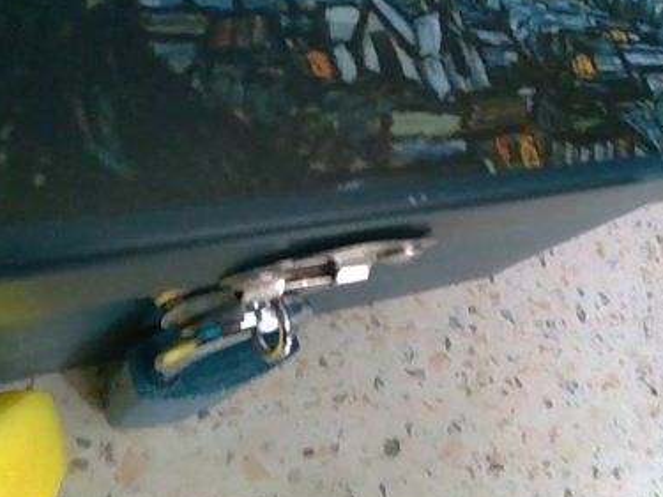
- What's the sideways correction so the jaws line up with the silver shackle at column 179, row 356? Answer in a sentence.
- The lateral move that lines the hand up with the silver shackle at column 179, row 356 is 3 centimeters left.
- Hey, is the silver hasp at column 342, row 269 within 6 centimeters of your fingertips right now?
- yes
